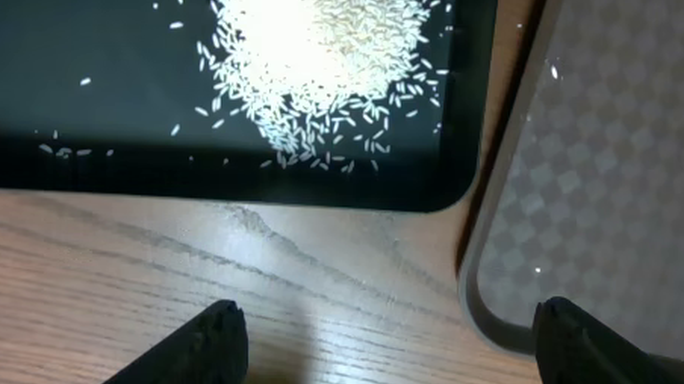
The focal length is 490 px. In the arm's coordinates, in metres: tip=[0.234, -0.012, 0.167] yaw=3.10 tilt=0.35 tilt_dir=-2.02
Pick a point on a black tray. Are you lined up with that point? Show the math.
Black tray: at (31, 20)
Spot straight below the gripper: (338, 169)
Error right in the image ≈ -0.150 m
Error up in the image ≈ 0.077 m
Image right, in the arm's axes = (cos(yaw), sin(yaw)) = (cos(3.10), sin(3.10)) = (-0.999, 0.042)
Image up, in the arm's axes = (-sin(yaw), cos(yaw)) = (-0.042, -0.999)
Move = error right × image right + error up × image up = -0.150 × (-0.999, 0.042) + 0.077 × (-0.042, -0.999) = (0.147, -0.083) m
Target = tip + move = (0.234, -0.012) + (0.147, -0.083) = (0.381, -0.095) m
Length of the move = √(0.147² + (-0.083)²) = 0.169 m
Lined up (within 0.02 m)? 0.169 ≥ 0.02, so no
